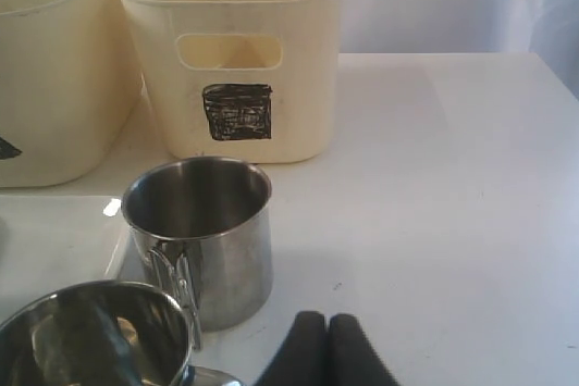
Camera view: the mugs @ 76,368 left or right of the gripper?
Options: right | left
left
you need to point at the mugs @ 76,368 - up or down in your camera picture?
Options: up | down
down
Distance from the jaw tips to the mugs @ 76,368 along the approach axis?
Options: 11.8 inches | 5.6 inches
5.6 inches
